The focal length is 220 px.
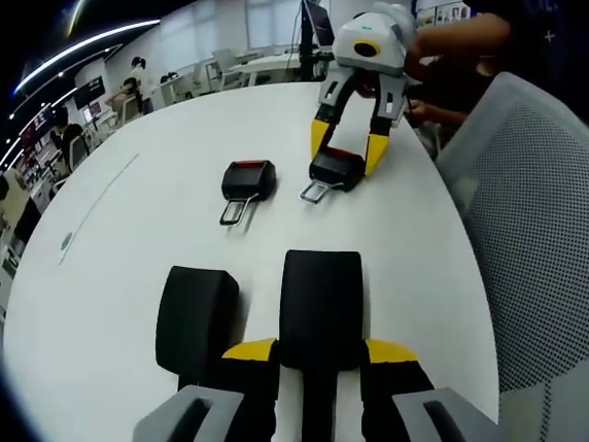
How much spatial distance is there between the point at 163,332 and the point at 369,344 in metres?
0.13

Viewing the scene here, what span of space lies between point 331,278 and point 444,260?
0.11 meters

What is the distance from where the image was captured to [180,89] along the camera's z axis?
273.0 cm

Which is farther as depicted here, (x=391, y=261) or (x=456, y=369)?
(x=391, y=261)

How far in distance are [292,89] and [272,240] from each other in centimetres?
53.6

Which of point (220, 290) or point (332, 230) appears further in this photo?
point (332, 230)

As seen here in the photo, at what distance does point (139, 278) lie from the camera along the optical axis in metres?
0.17

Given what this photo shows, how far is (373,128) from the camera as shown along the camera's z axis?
0.21 meters

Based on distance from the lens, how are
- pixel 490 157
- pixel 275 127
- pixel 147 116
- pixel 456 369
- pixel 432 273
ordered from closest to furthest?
pixel 456 369 → pixel 432 273 → pixel 490 157 → pixel 275 127 → pixel 147 116

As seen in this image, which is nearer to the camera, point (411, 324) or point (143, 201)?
point (411, 324)

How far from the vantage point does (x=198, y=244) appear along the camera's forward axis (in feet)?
0.64

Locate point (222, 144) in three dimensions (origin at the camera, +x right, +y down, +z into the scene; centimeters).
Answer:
(-11.8, -12.4, 32.9)

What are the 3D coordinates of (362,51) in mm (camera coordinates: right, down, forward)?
(65, -180, 170)

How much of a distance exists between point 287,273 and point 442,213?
17.6 centimetres

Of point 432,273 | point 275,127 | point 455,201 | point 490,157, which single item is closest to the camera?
point 432,273

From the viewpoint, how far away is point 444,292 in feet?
0.46

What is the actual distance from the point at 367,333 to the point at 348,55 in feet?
0.87

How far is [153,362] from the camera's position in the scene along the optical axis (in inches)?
4.70

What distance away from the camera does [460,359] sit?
100 millimetres

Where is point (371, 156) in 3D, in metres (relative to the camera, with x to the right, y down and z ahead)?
(0.081, -0.071, 0.218)

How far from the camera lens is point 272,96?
0.51 m

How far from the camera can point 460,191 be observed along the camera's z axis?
228 mm

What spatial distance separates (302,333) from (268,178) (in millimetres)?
157
